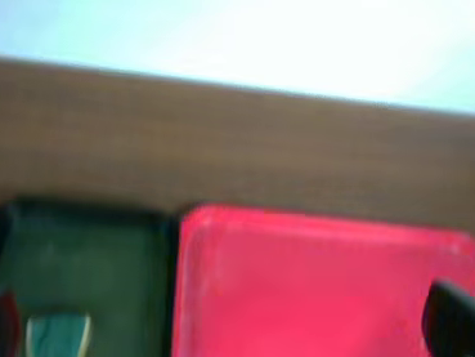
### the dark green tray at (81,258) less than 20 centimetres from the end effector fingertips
no

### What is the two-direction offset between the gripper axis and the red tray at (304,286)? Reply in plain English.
The in-plane displacement from the gripper axis to the red tray at (304,286) amounts to 9.1 centimetres right and 26.8 centimetres down.

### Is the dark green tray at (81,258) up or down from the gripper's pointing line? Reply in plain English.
In the end effector's frame, the vertical direction toward the dark green tray at (81,258) is down.

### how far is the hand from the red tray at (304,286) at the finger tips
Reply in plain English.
Measured at the fingertips, my distance to the red tray at (304,286) is 40.7 centimetres.

